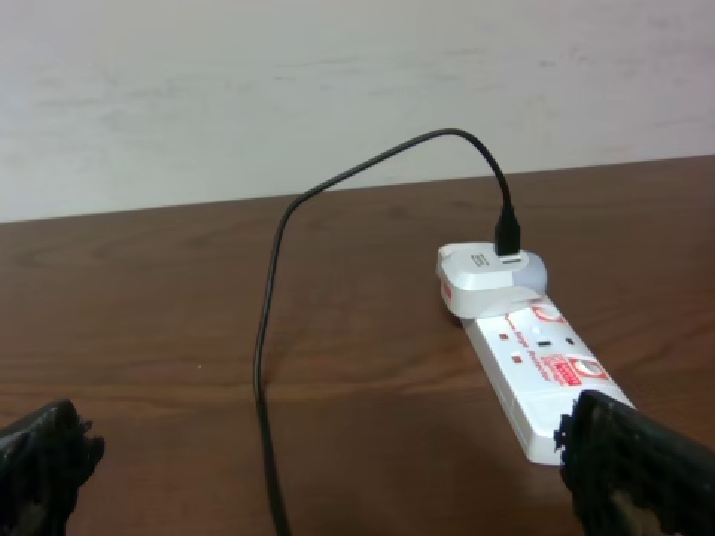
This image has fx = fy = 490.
Along the tool axis, the white elongated power-strip socket sits beyond the tool tip by 0.171 metres.
Centering the tool tip on the white elongated power-strip socket calls for a sideways translation of 0.138 metres right.
